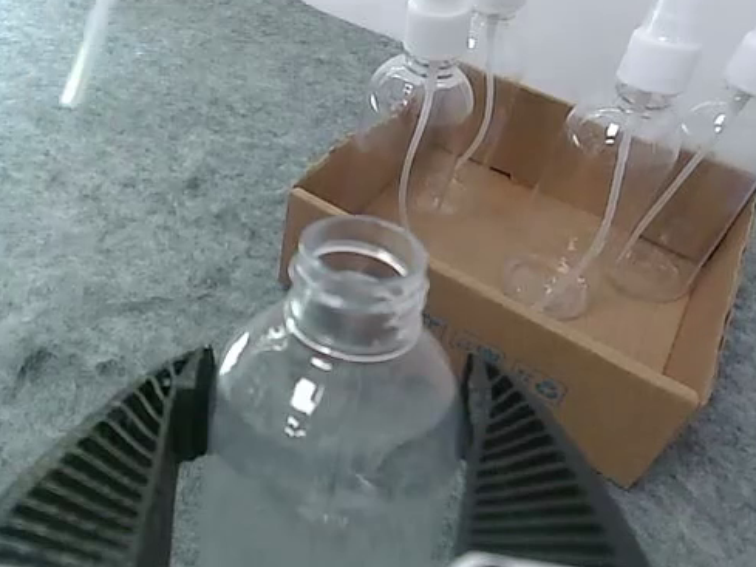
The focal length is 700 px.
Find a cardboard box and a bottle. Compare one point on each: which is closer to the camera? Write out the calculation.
Cardboard box: at (623, 373), depth ≈ 21.8 cm
Bottle: at (334, 427), depth ≈ 11.1 cm
Depths: 11.1 < 21.8
Closer: bottle
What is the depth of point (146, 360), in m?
0.270
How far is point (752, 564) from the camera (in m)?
0.230
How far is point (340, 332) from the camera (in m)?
0.112
